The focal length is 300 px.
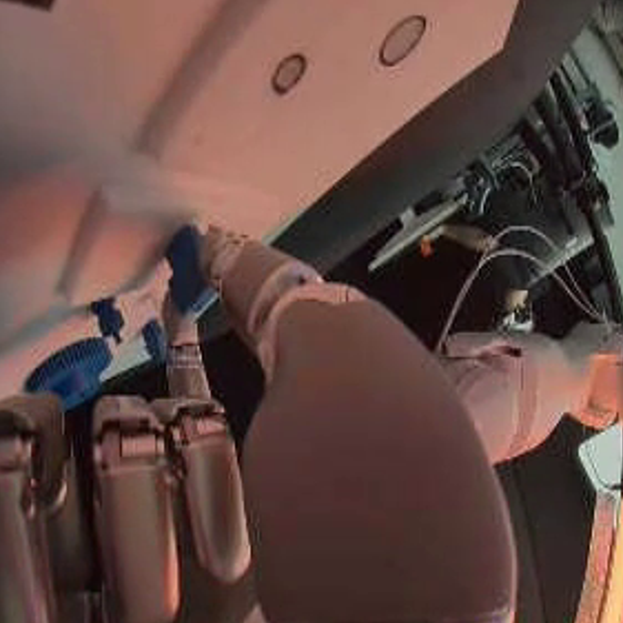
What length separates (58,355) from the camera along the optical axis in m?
0.129

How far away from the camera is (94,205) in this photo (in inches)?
3.01

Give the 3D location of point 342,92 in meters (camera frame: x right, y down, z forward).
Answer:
(0.015, -0.071, 0.112)

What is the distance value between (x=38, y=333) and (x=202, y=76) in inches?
4.72

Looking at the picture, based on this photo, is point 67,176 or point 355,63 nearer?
point 67,176

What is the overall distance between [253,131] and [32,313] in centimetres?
10.7

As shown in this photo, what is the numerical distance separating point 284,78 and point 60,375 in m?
0.165

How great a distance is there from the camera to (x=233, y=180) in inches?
4.73

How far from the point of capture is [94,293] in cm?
10.7

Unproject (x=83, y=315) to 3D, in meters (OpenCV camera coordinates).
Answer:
(-0.116, -0.002, 0.125)

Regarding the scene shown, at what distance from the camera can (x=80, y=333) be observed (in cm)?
13.7

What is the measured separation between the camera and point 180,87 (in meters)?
0.067

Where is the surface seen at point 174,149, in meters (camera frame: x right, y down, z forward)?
(-0.040, -0.041, 0.082)

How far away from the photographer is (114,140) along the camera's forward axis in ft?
0.215

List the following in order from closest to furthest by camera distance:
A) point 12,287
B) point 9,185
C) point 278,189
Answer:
1. point 9,185
2. point 12,287
3. point 278,189

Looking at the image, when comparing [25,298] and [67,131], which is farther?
[25,298]

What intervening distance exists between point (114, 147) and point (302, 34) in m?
0.058

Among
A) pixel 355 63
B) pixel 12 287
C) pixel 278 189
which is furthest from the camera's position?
pixel 278 189

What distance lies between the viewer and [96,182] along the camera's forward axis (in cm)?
7.1

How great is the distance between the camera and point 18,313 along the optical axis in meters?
0.080

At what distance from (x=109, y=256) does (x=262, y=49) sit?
0.079 meters

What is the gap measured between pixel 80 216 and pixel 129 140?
0.027 meters

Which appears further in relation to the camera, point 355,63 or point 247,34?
point 355,63
